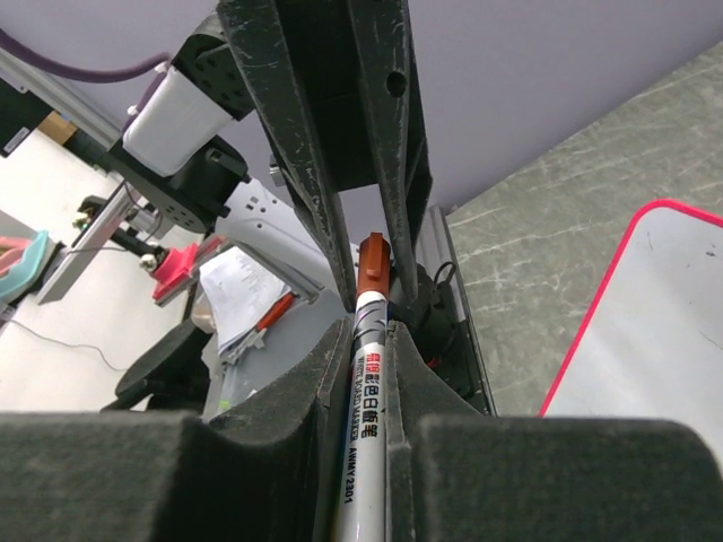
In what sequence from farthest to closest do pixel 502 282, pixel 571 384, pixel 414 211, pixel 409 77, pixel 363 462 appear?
pixel 502 282
pixel 571 384
pixel 414 211
pixel 409 77
pixel 363 462

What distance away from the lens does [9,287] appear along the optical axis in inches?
104.18

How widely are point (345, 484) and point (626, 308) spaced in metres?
0.337

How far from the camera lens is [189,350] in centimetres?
120.9

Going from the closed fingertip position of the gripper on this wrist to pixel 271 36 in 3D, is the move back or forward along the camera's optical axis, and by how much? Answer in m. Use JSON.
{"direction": "forward", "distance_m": 0.029}

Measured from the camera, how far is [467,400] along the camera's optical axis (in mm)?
585

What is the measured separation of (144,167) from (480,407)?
44.4 cm

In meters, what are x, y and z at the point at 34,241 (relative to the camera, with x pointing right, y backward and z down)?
(-1.822, -2.818, -0.168)

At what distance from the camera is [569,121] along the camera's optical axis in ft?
2.503

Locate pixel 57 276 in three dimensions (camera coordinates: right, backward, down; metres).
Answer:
(-0.546, -0.906, 0.009)

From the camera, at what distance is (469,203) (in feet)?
2.675

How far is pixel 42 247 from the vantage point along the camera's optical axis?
2.823 meters

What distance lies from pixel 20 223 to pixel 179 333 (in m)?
2.271

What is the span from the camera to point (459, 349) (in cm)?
63.5

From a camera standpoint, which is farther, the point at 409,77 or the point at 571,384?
the point at 571,384

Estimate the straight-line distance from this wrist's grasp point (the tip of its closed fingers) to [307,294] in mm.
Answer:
822

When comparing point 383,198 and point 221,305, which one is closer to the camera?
point 383,198

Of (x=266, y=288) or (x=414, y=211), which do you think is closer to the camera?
(x=414, y=211)

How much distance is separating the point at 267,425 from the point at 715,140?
0.684 meters

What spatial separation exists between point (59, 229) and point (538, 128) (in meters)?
3.125

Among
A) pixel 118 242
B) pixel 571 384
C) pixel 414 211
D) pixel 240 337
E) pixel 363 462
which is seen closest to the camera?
pixel 363 462

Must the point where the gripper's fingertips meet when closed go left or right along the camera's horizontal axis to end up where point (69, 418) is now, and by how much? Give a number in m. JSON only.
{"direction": "left", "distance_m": 0.023}

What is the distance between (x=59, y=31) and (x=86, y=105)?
0.321 feet

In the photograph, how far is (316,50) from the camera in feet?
0.639

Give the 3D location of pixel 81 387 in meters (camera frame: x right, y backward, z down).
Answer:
(-1.445, -2.607, 0.605)

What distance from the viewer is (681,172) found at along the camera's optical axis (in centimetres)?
57.0

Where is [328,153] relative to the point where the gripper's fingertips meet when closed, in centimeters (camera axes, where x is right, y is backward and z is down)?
(-1.8, -7.7, -7.2)
